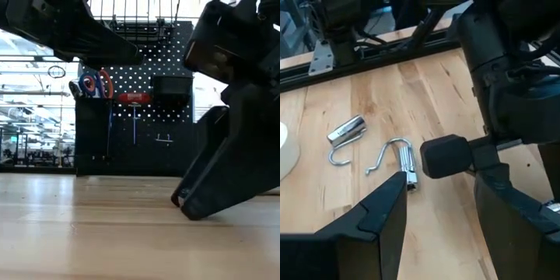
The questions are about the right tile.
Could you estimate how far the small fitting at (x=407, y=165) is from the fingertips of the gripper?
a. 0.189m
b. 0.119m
a. 0.189m
